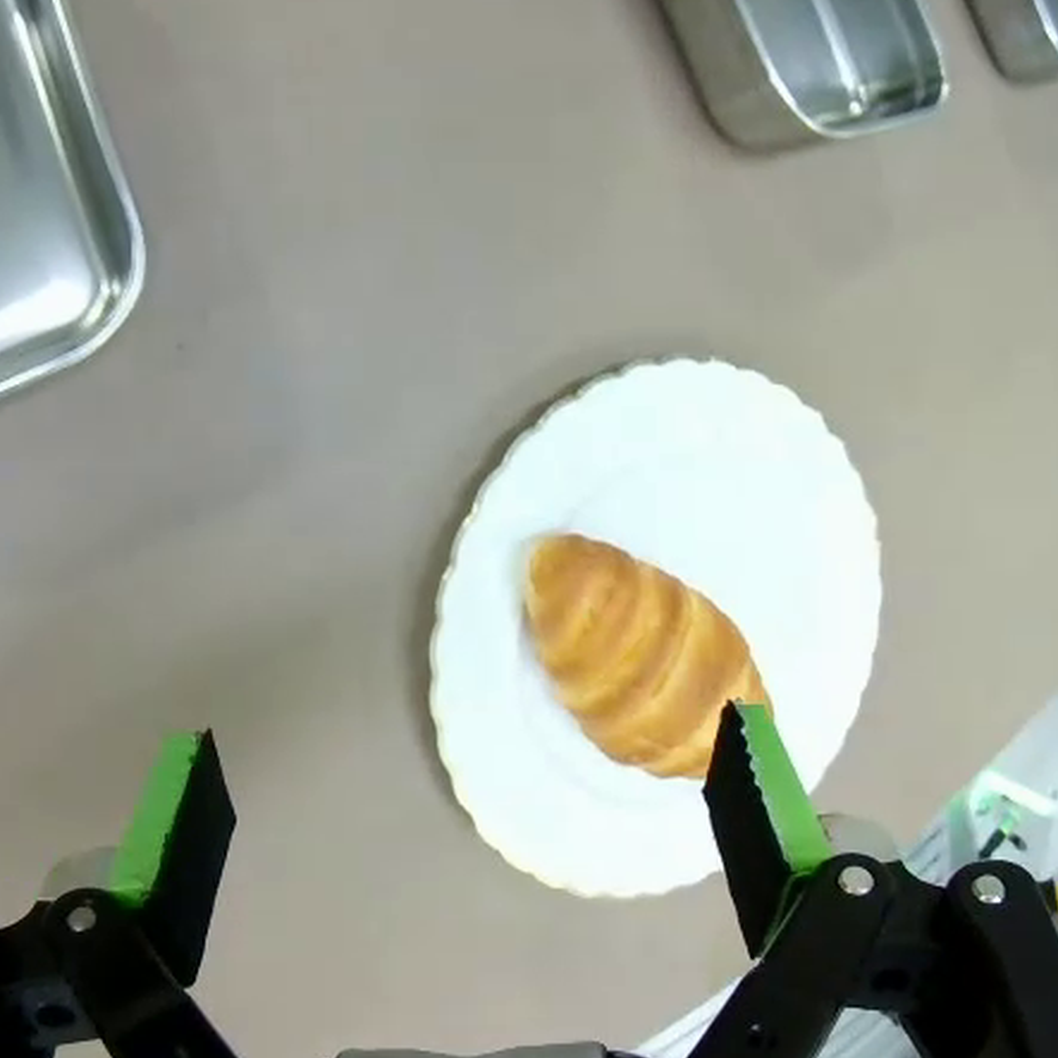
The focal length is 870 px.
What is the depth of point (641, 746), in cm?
30.1
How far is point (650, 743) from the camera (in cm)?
29.9
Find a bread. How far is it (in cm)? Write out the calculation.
Pixel: (641, 648)
Opposite edges: (569, 713), (686, 583)
Apparent size = sqrt((686 - 569)^2 + (713 - 583)^2) = 175 px
Physical size: about 6.4 cm
Depth = focal length * physical size / apparent size = 870 * 6.4 / 175 = 31.8 cm
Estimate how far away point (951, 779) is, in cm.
42.3
